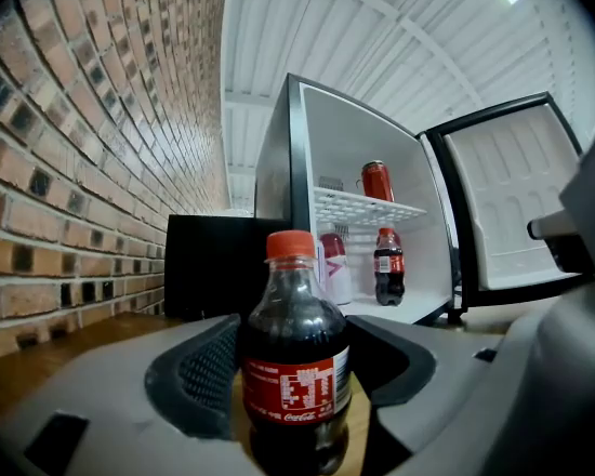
In this image, the depth of the small cola bottle @ (295, 375) is roughly 7.3 centimetres.
Of the two, the spot at (305, 322) and the spot at (166, 319), the one nearest the camera is the spot at (305, 322).
Between the spot at (436, 232) and the spot at (213, 124), the greater distance from the camera belongs to the spot at (213, 124).
By my estimate, the spot at (224, 375) is 7.6 centimetres from the camera.
Depth-wise, the spot at (433, 205) exceeds the spot at (336, 317) by 25.1 centimetres.
Taking depth into account, the small cola bottle @ (295, 375) and the spot at (436, 232) are 44.5 centimetres apart.
A straight line from the spot at (336, 317) to the spot at (166, 319) would be 48.0 centimetres long.
